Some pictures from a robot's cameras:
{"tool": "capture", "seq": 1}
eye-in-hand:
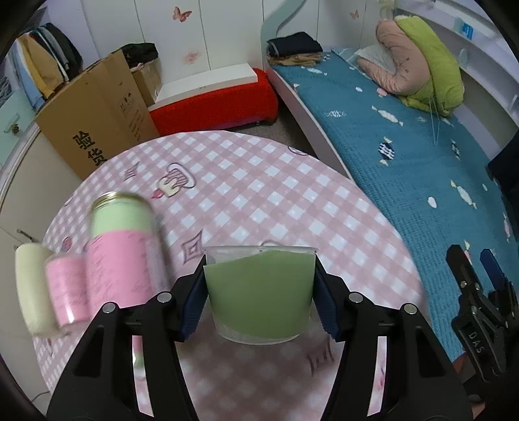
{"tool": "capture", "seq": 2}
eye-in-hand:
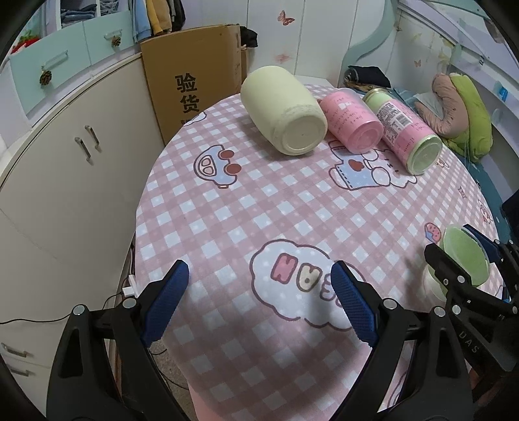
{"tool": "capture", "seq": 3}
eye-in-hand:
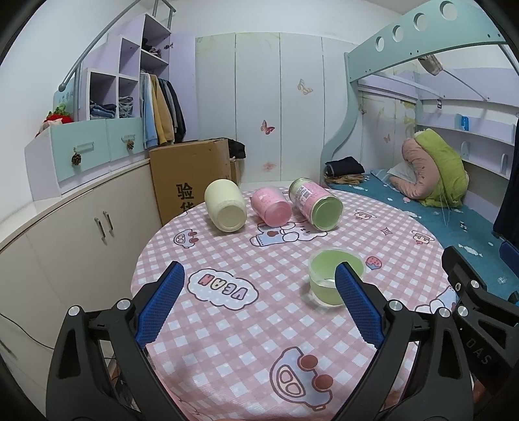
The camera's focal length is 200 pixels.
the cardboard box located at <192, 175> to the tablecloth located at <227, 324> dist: 1.021 m
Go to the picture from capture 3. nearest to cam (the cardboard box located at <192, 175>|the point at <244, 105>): the cardboard box located at <192, 175>
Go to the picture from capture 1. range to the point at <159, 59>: 0.931 m
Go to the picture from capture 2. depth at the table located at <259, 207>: 0.174 m
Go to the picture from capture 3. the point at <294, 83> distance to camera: 1.496 m
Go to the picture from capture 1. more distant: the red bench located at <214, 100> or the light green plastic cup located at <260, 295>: the red bench
